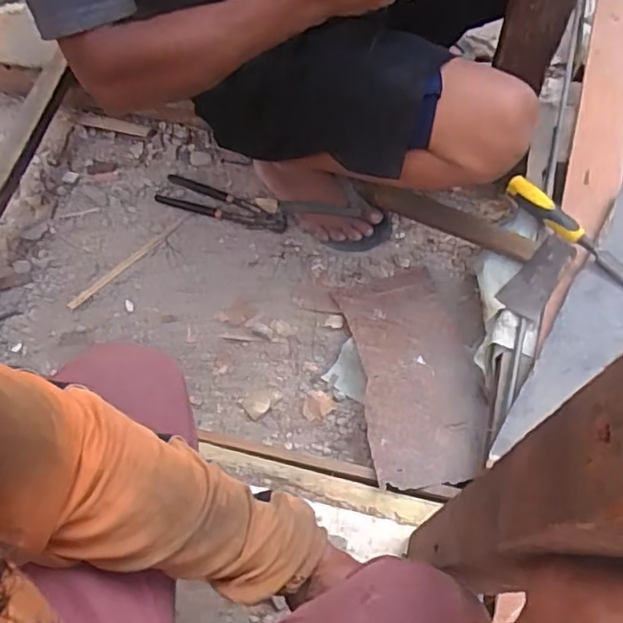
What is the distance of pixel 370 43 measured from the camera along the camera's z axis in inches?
29.03

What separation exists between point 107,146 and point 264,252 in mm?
346

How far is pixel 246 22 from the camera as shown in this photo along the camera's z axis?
1.989 feet

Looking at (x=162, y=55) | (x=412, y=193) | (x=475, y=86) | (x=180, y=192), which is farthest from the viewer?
(x=180, y=192)

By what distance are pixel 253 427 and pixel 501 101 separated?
52.8cm

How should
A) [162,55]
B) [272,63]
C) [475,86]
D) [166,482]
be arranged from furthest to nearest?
[272,63], [475,86], [162,55], [166,482]

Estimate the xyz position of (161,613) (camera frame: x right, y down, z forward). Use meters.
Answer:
(-0.119, 0.240, 0.488)

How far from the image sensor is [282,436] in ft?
2.789

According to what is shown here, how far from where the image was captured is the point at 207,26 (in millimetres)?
608

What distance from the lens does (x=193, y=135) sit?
3.463 feet

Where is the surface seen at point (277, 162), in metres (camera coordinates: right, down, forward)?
(-0.052, -0.228, 0.942)

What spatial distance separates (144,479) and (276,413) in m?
0.428

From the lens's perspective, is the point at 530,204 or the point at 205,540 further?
the point at 530,204

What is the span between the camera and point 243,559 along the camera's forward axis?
0.479 m

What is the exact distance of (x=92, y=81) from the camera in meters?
0.667

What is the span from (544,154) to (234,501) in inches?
26.35

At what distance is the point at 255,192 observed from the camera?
1.013 metres

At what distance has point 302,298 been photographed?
94.5 centimetres

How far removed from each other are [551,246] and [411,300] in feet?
0.714

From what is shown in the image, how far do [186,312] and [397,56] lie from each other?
47.2 cm

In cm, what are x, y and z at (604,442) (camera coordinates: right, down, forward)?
(9.8, 4.4, 20.7)

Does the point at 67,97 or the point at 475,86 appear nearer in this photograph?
the point at 475,86

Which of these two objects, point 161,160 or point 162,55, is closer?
point 162,55
